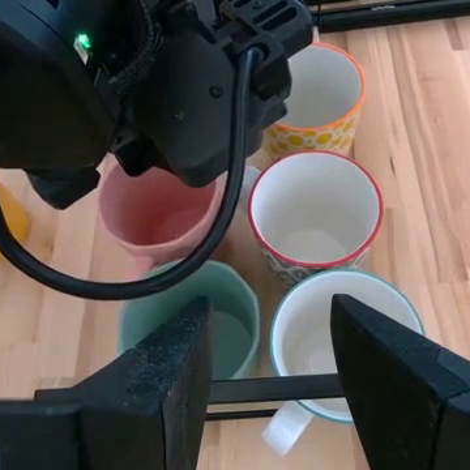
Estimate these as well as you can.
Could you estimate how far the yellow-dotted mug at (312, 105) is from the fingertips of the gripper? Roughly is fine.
~282 millimeters.
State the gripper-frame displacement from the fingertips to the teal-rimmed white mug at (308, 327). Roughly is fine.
32 millimeters to the right, 80 millimeters down and 117 millimeters forward.
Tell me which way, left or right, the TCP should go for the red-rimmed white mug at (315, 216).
Right.
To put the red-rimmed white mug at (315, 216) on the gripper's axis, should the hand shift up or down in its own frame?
Down.
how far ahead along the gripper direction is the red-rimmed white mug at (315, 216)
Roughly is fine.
~237 millimeters.
